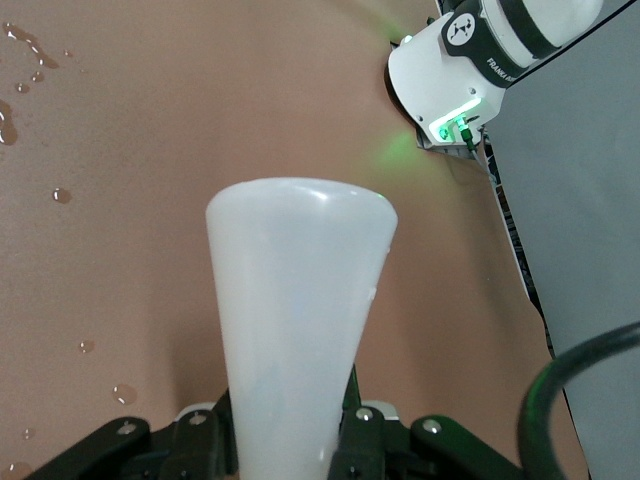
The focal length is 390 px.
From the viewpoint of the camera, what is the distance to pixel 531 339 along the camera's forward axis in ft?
1.987

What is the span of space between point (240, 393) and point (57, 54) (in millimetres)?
298

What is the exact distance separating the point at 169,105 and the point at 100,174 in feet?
0.295

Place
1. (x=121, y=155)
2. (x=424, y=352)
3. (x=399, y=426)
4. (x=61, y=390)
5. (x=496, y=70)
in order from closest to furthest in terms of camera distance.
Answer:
1. (x=399, y=426)
2. (x=61, y=390)
3. (x=121, y=155)
4. (x=424, y=352)
5. (x=496, y=70)

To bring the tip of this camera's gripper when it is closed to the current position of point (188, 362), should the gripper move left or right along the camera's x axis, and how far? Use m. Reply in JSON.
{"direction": "left", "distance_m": 0.086}

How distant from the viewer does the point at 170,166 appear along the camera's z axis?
1.031ft

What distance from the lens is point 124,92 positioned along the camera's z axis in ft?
1.012

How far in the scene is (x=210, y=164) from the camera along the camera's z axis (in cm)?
33.8

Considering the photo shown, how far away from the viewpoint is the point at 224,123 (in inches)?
14.15

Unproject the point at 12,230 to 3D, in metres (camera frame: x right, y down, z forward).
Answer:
(-0.192, -0.007, 0.237)

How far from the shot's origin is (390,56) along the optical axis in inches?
22.60

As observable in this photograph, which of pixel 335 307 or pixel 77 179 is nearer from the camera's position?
pixel 335 307

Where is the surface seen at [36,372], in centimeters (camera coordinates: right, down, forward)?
(-16.8, 7.7, 22.5)

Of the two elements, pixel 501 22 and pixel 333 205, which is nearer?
pixel 333 205

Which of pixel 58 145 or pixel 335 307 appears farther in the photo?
pixel 58 145

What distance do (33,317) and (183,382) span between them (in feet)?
0.334

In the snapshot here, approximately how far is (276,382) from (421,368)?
342 mm

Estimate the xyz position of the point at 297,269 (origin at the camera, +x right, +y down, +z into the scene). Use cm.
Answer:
(-0.8, 0.9, 12.6)

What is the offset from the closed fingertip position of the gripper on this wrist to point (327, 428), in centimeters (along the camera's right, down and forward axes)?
(1.2, 0.1, -3.8)

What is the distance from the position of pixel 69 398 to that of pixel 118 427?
158 mm

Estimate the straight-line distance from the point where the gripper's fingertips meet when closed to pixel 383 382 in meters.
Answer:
0.248

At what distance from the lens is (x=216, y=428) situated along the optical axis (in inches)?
4.35

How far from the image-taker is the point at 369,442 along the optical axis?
0.101 m

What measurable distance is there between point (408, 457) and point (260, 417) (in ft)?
0.158

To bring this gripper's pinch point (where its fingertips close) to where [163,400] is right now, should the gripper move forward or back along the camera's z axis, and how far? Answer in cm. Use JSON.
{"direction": "forward", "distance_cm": 9.8}

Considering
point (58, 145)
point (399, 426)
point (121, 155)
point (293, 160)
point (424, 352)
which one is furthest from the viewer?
point (424, 352)

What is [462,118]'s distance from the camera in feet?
1.820
